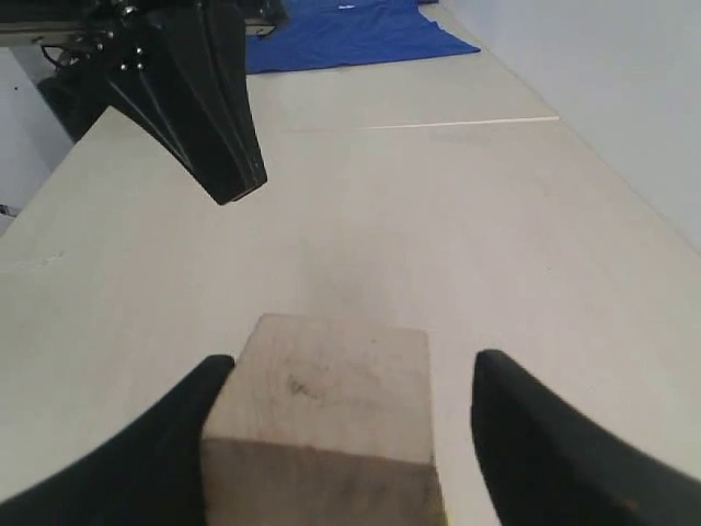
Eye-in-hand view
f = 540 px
need distance the small cube seen at (330, 396) to the blue cloth seen at (351, 33)
Spell it out.
Answer: one hundred fourteen centimetres
Distance of the blue cloth seen at (351, 33) from the lens? Spell it out.
Answer: one hundred fourteen centimetres
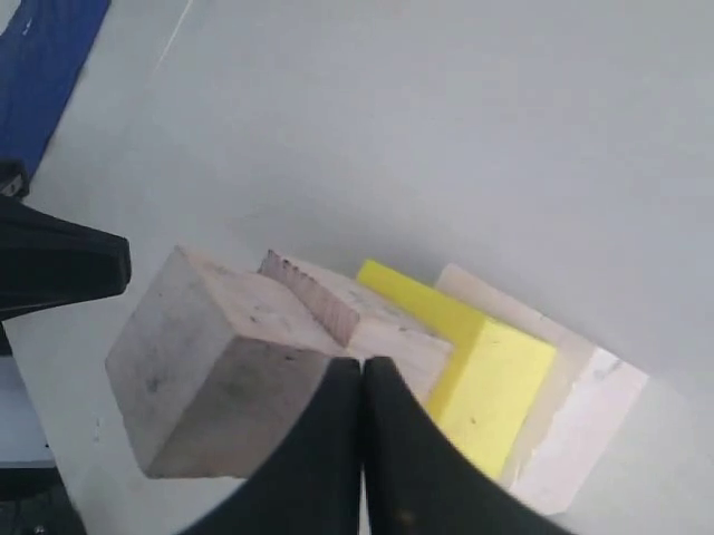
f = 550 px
need distance pixel (165, 120) to the blue strip seen at (45, 61)
Spell it out.
Answer: fifty-four centimetres
Distance of the blue strip seen at (45, 61) from the lens? Spell it out.
Answer: one hundred five centimetres
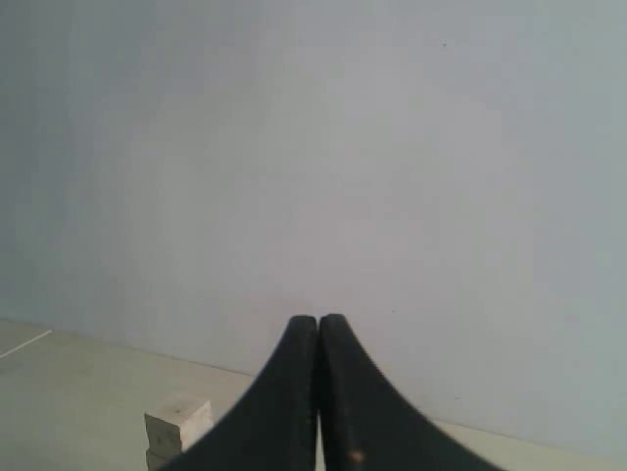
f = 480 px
need distance the small top cube seen at (177, 423) to pixel (224, 421)
Spell it out.
Answer: thirty-eight centimetres
Distance of the small top cube seen at (177, 423) from the lens? Spell it out.
Answer: forty-one centimetres
